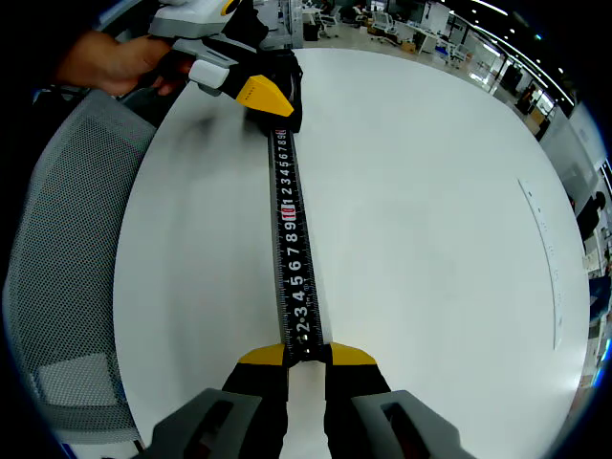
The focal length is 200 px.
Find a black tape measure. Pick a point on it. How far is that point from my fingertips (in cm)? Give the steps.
Where the fingertips would meet: pixel (314, 335), depth ≈ 12.5 cm
Black tape measure: pixel (296, 289), depth ≈ 11.7 cm
Ahead = object depth - fingertip depth = 11.7 - 12.5 = -0.8 cm
Right of the fingertips ≈ -1.1 cm
Down from the fingertips ≈ -3.5 cm
Straight-line distance = √(ahead² + right² + down²) = √((-0.8)² + (-1.1)² + (-3.5)²) = 3.8 cm
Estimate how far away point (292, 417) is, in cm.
10.7
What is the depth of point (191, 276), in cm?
14.1
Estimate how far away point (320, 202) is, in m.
0.159
